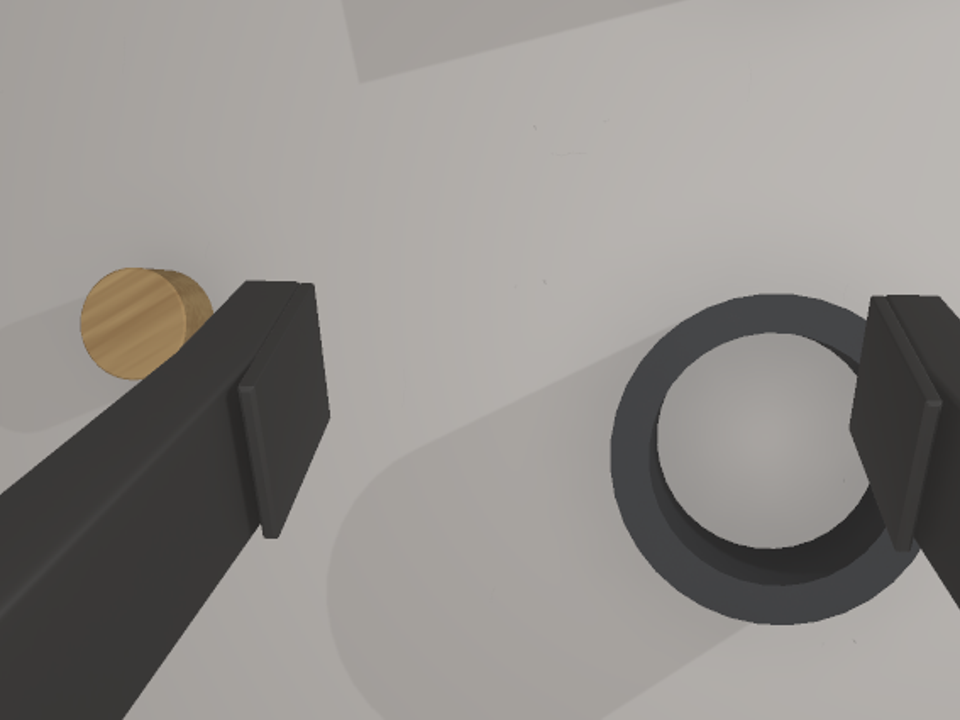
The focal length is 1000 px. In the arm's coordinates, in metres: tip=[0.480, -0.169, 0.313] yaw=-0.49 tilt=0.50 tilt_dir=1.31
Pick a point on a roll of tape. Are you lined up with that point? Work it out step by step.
Roll of tape: pixel (710, 558)
Where the gripper would land: (666, 329)
Offset right in the picture ≈ 0.017 m
Offset up in the picture ≈ -0.070 m
Picture right, in the arm's axes = (cos(yaw), sin(yaw)) = (cos(-0.49), sin(-0.49)) = (0.882, -0.471)
Picture up, in the arm's axes = (-sin(yaw), cos(yaw)) = (0.471, 0.882)
Move = offset right × picture right + offset up × picture up = 0.017 × (0.882, -0.471) + (-0.070) × (0.471, 0.882) = (-0.018, -0.070) m
Target = tip + move = (0.480, -0.169) + (-0.018, -0.070) = (0.462, -0.239) m
Distance to move = √((-0.018)² + (-0.070)²) = 0.072 m
Lined up (within 0.02 m)? 0.072 ≥ 0.02, so no
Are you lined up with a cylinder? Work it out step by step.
Cylinder: pixel (141, 319)
Where the gripper would land: (666, 329)
Offset right in the picture ≈ -0.184 m
Offset up in the picture ≈ -0.002 m
Picture right, in the arm's axes = (cos(yaw), sin(yaw)) = (cos(-0.49), sin(-0.49)) = (0.882, -0.471)
Picture up, in the arm's axes = (-sin(yaw), cos(yaw)) = (0.471, 0.882)
Move = offset right × picture right + offset up × picture up = -0.184 × (0.882, -0.471) + (-0.002) × (0.471, 0.882) = (-0.163, 0.085) m
Target = tip + move = (0.480, -0.169) + (-0.163, 0.085) = (0.317, -0.084) m
Distance to move = √((-0.163)² + 0.085²) = 0.184 m
Lined up (within 0.02 m)? 0.184 ≥ 0.02, so no
